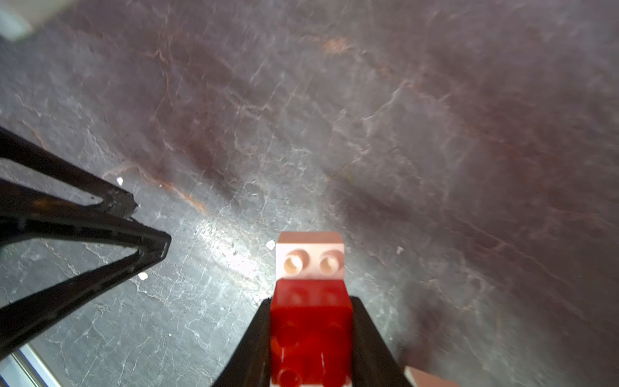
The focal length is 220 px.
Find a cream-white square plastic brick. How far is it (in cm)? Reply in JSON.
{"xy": [308, 252], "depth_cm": 9.9}
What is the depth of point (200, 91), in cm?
18.5
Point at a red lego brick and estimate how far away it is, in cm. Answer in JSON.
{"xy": [310, 304], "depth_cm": 8.3}
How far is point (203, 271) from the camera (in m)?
0.185
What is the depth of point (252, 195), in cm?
18.2
